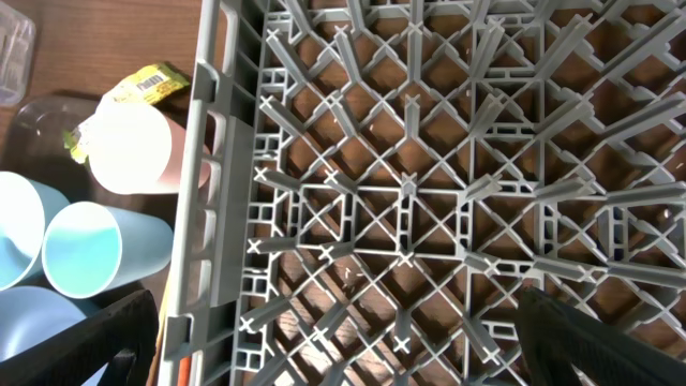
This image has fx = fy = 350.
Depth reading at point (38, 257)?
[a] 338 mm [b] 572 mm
[a]

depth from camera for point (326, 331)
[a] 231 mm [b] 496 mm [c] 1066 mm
[a]

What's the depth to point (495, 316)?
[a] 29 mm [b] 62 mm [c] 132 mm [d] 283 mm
[d]

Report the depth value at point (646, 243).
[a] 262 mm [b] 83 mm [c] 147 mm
[a]

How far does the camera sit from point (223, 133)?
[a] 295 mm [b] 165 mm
[a]

